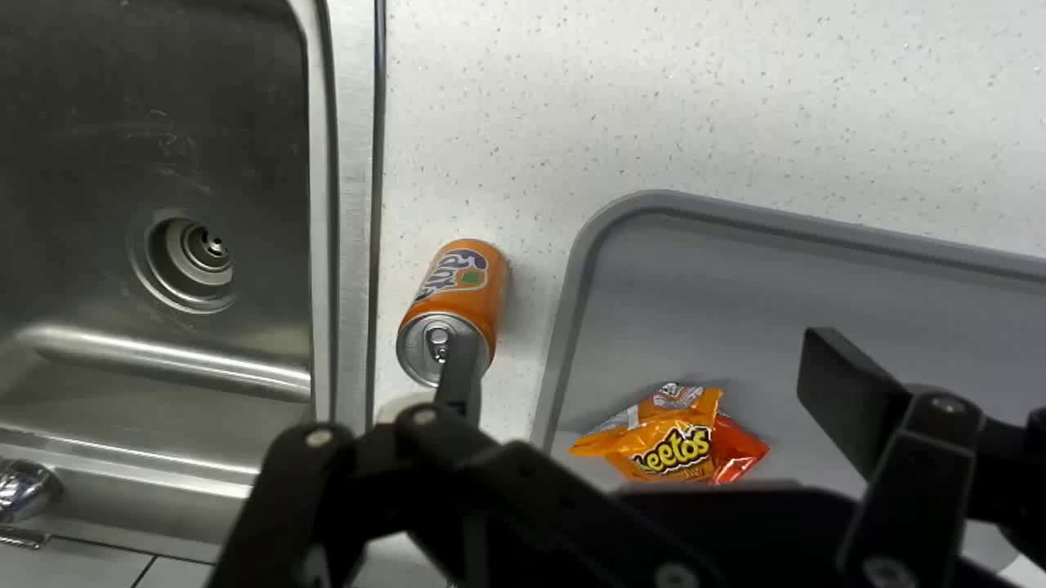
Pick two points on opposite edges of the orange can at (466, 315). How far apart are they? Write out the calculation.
True size ≈ 5.1 cm
Edges: (411, 305), (499, 321)
Size in the image = √((499 - 411)² + (321 - 305)²) = 89 px
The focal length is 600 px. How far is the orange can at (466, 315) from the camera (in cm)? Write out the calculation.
Distance from the camera = focal length · true size / size in the image = 600 · 5.1 / 89 = 34.4 cm
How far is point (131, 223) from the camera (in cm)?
58.4
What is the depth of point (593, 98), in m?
0.367
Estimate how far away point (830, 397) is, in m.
0.146
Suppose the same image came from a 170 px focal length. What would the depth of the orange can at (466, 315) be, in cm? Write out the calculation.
Distance from the camera = focal length · true size / size in the image = 170 · 5.1 / 89 = 9.7 cm
